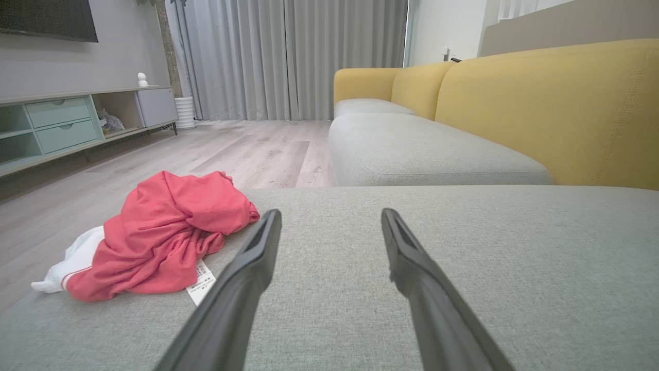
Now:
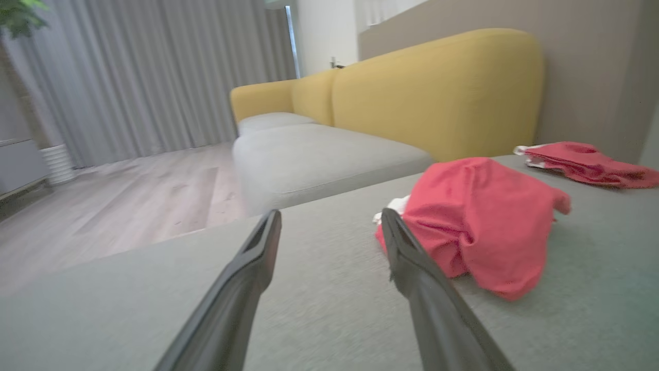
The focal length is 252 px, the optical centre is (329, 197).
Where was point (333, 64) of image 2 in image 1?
[447, 56]
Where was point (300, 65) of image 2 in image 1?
[409, 54]
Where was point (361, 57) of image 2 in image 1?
[482, 53]
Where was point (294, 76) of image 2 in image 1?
[400, 65]
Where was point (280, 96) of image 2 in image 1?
[382, 83]
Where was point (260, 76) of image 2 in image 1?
[366, 61]
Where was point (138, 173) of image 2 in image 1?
[243, 133]
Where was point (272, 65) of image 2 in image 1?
[379, 51]
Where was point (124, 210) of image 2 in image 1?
[229, 161]
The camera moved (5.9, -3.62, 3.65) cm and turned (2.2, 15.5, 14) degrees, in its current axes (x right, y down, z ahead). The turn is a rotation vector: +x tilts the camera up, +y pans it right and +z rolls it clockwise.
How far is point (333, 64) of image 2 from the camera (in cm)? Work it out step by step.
In image 1: (447, 56)
Lens distortion: small
Corrected for the turn = (447, 56) rotated by (-2.2, -15.5, -14) degrees = (338, 63)
Shift in x = 338 - 333 = 5 px, too small to triangulate
Estimated depth ≈ 227.3 cm
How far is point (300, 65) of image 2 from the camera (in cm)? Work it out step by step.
In image 1: (409, 54)
Lens distortion: small
Corrected for the turn = (409, 54) rotated by (-2.2, -15.5, -14) degrees = (305, 64)
Shift in x = 305 - 300 = 5 px, too small to triangulate
Estimated depth ≈ 327.0 cm
